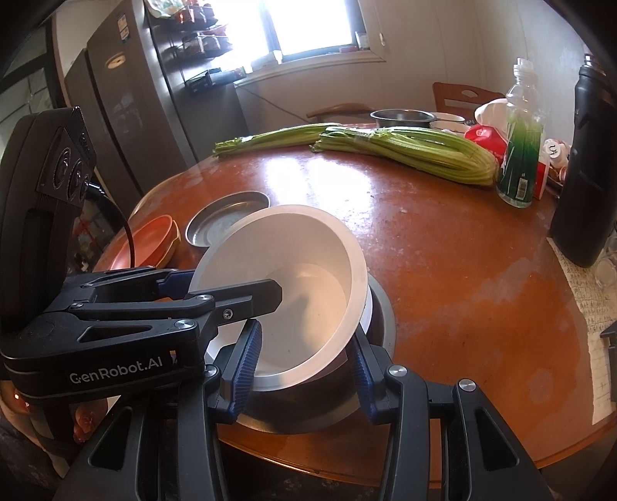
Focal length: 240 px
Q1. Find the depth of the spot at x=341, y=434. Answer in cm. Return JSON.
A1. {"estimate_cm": 13.5}

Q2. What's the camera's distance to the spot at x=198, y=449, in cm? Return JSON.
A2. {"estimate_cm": 4.2}

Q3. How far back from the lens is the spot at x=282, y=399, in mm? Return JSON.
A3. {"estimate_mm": 124}

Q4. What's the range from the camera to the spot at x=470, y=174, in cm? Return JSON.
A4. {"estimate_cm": 28.8}

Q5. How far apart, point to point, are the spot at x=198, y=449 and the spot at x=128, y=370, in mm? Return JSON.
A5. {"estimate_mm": 31}

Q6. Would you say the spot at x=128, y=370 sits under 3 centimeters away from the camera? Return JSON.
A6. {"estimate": false}

